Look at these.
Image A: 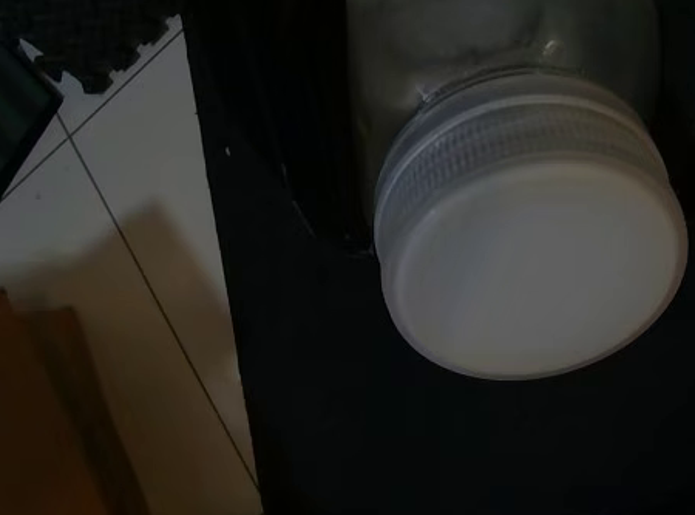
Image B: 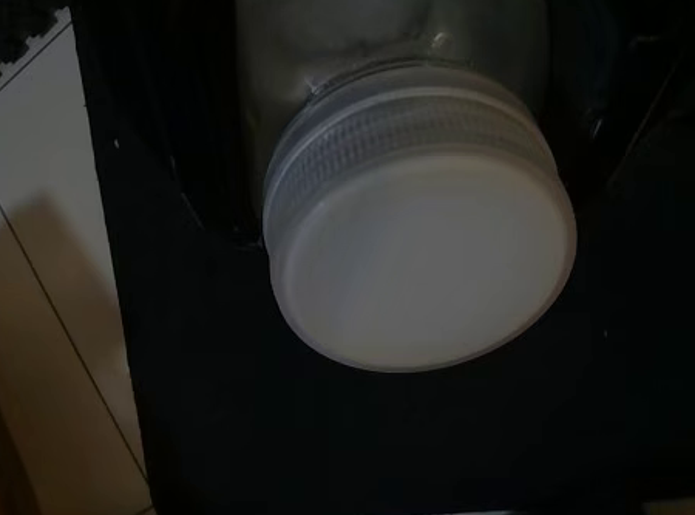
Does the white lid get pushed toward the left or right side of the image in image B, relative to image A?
Left

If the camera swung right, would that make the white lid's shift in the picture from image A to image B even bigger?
Yes

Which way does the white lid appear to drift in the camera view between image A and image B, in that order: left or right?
Left

